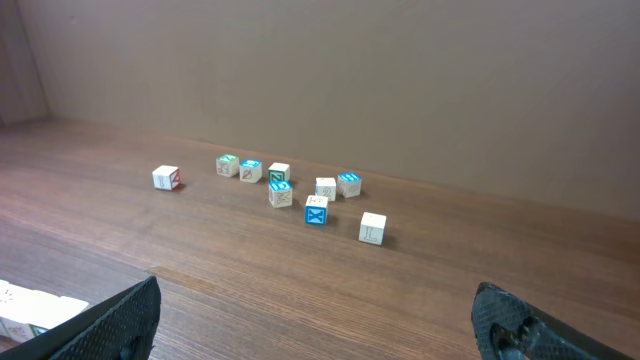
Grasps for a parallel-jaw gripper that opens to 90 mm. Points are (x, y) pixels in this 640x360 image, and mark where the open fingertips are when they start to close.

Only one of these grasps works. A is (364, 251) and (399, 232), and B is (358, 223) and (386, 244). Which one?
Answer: B

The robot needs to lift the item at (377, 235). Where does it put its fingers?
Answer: [[353, 229], [390, 237]]

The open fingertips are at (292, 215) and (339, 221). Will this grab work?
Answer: Yes

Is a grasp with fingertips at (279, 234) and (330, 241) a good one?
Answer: No

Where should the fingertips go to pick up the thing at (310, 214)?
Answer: [[299, 213], [333, 216]]

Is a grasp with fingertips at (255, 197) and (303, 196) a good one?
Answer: Yes

